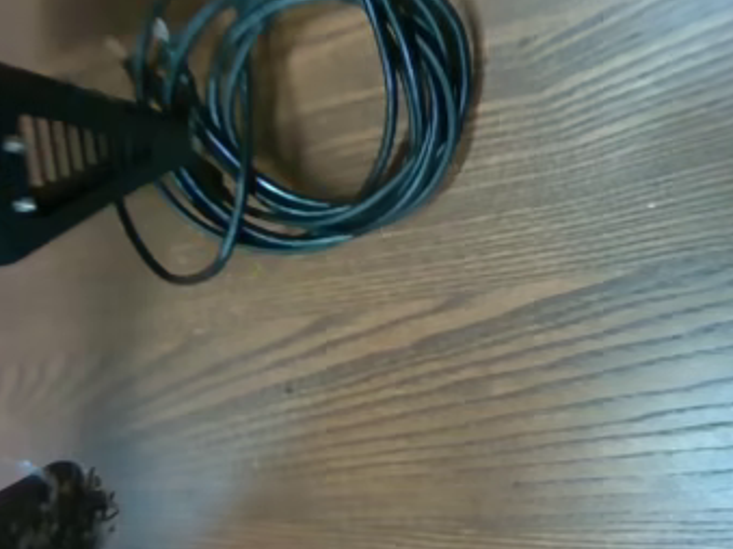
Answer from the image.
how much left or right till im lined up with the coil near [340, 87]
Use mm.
left by 51 mm
